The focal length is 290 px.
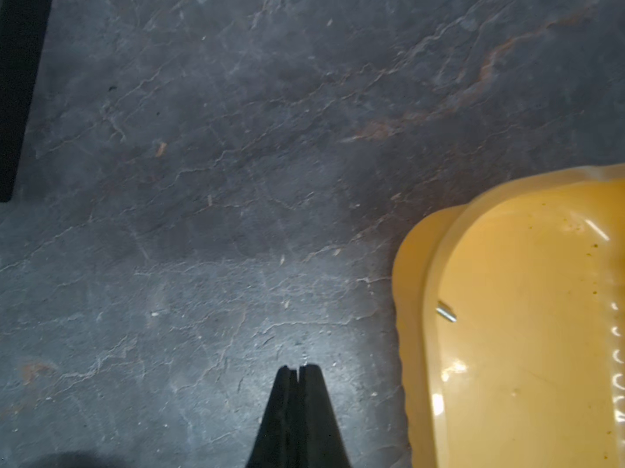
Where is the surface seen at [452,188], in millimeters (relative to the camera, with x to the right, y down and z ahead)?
(85, -26, 185)

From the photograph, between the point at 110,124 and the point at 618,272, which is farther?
the point at 618,272

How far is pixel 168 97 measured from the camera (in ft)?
0.53

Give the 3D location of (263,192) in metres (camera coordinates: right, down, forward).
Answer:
(-0.029, -0.023, 0.172)

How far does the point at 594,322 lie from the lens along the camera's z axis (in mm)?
200

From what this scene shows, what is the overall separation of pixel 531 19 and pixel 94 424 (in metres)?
0.35

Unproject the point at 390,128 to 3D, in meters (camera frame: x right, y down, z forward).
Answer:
(0.046, -0.060, 0.178)

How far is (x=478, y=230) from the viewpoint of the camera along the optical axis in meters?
0.19

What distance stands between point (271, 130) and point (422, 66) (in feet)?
0.32

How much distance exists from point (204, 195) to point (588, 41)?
254 millimetres

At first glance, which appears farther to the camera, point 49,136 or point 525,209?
point 525,209

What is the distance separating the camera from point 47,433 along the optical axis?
0.17 metres

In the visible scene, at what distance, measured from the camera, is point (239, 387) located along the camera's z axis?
0.18m

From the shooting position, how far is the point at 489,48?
182 millimetres

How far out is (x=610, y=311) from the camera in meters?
0.20

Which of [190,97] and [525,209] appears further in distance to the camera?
[525,209]

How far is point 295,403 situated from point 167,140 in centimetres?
14.8

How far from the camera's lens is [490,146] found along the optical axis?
0.19 meters

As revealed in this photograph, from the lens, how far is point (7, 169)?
0.15 meters

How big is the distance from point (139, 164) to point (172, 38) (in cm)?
7.0

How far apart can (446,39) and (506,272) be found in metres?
0.14
